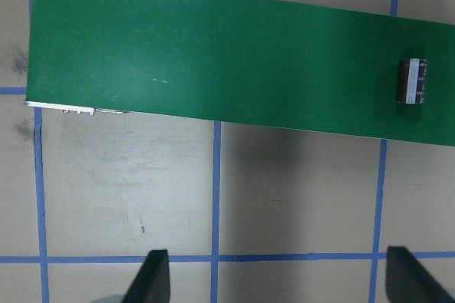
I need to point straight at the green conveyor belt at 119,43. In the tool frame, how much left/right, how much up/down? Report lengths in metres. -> It's 0.160 metres left and 0.129 metres up in the gripper's frame.
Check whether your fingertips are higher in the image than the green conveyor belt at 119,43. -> No.
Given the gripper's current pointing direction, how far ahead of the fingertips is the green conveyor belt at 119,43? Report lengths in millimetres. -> Around 263 millimetres forward.
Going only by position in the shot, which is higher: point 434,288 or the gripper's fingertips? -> In the shot, the gripper's fingertips appear higher than point 434,288.
